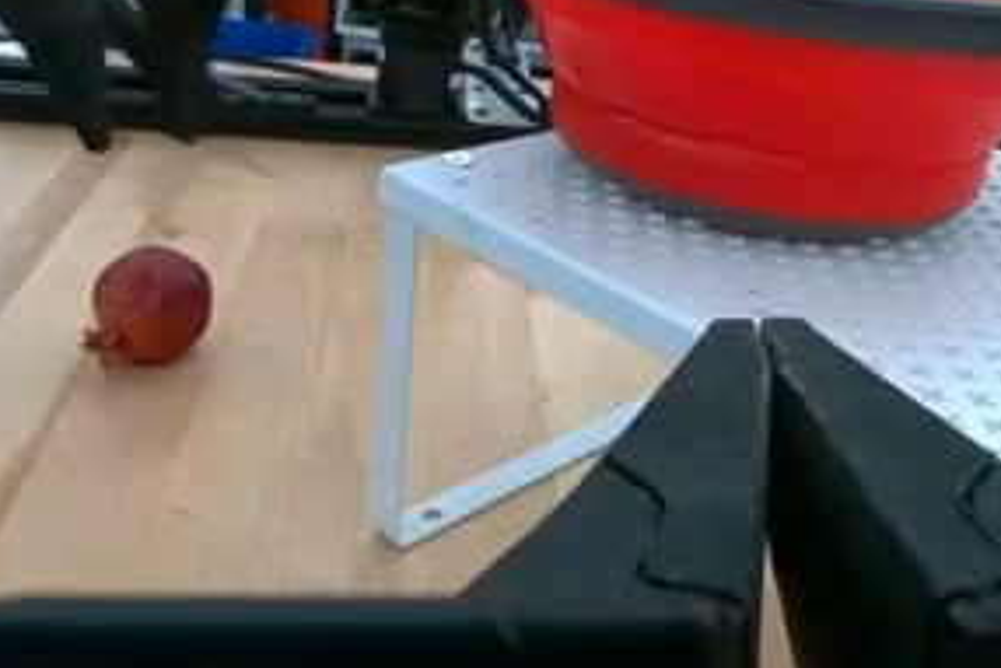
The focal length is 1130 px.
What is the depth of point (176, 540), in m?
0.376
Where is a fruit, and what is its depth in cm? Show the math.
Pixel: (152, 288)
Edge pixels: (140, 360), (163, 247)
Size in the image = √((163 - 140)² + (360 - 247)²) = 115 px
True size ≈ 4.7 cm
Depth = focal length × true size / size in the image = 1130 × 4.7 / 115 = 46.2 cm
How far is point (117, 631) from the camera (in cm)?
3.4
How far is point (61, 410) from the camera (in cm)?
43.3
